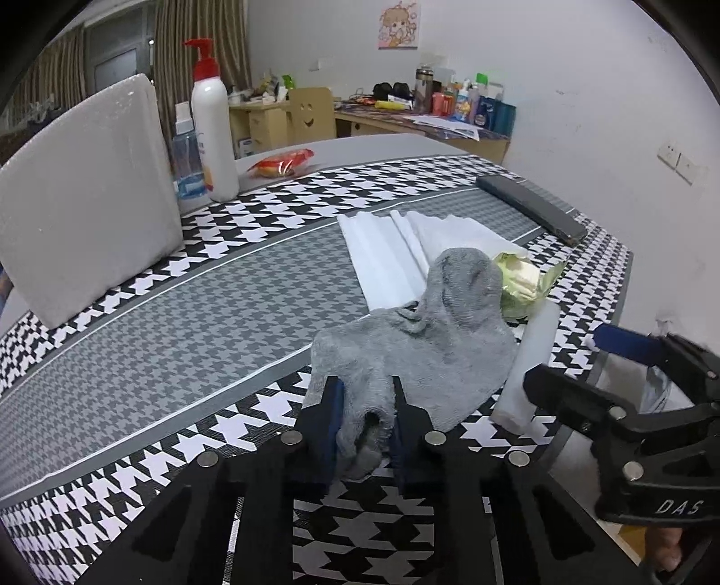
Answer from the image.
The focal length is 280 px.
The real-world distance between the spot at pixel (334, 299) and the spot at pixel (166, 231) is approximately 6 in.
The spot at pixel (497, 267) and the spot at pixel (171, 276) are 9 in apart.
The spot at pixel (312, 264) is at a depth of 8 in.
